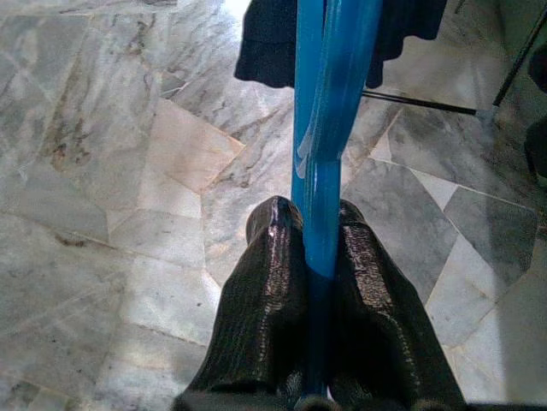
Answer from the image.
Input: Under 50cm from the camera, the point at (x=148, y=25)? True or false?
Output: False
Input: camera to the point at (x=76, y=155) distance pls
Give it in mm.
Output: Approximately 950mm
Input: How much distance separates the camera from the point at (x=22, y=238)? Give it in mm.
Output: Approximately 839mm
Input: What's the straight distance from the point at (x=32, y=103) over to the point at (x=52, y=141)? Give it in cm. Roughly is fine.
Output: Approximately 17cm
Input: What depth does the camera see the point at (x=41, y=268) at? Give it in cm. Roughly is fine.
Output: Approximately 81cm
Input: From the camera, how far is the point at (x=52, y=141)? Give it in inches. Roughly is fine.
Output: Approximately 38in
